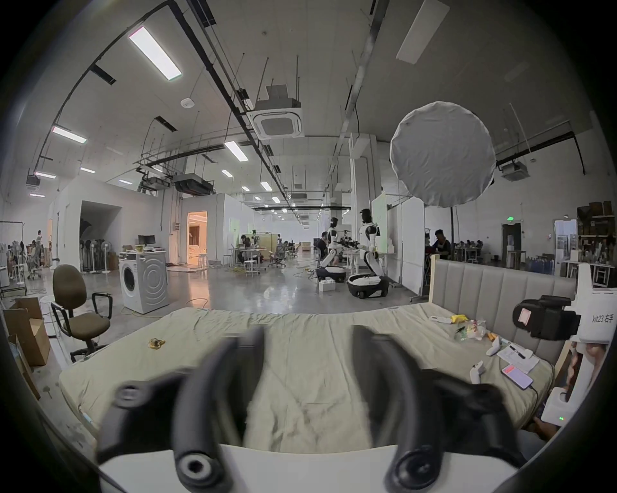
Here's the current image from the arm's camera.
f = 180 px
Question: At what distance from the camera does the surface at (201, 113) appear?
Answer: 4.25 m

Question: The surface at (396, 226) or the surface at (218, 158): which one is farther away from the camera?
Answer: the surface at (218, 158)

Question: Could you estimate how far the surface at (270, 128) is from the camera?
Answer: 3.14 m

